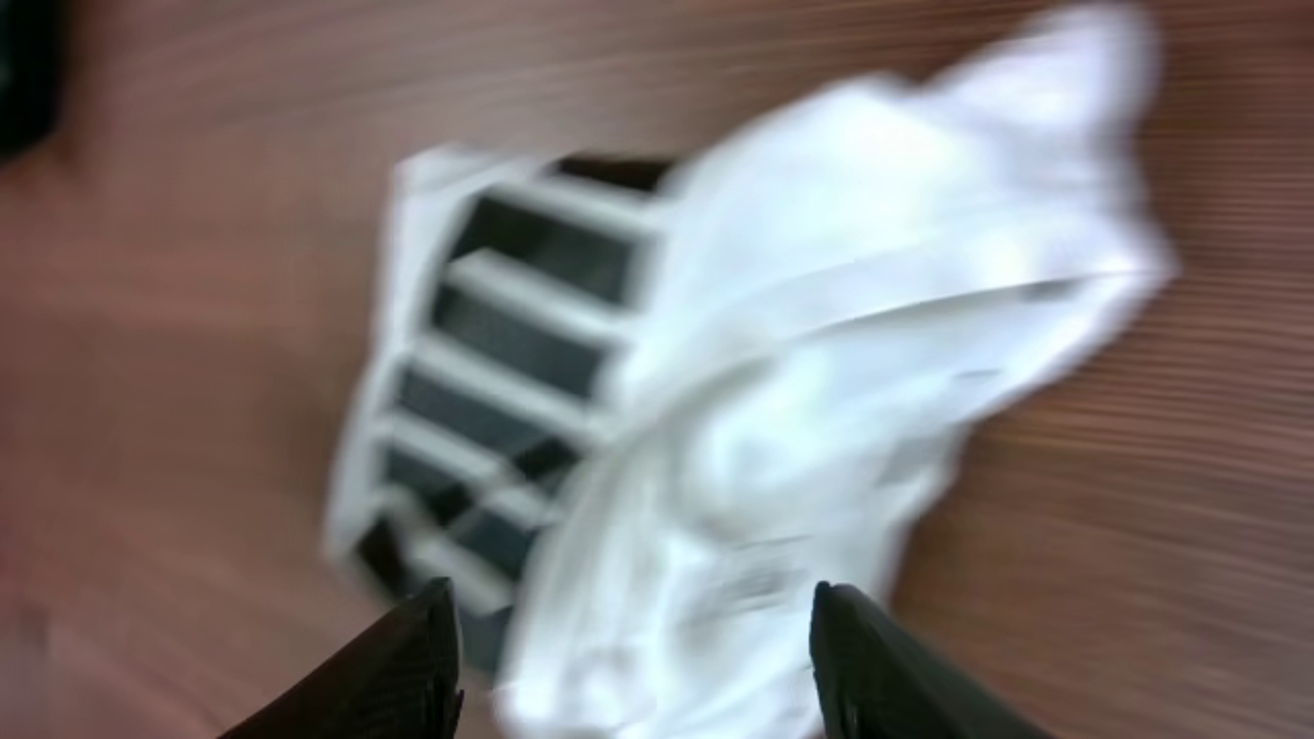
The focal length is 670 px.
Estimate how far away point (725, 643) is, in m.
0.204
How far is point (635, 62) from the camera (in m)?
0.215
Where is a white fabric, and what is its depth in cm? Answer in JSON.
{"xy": [910, 255], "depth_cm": 16.7}
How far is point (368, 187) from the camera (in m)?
0.274
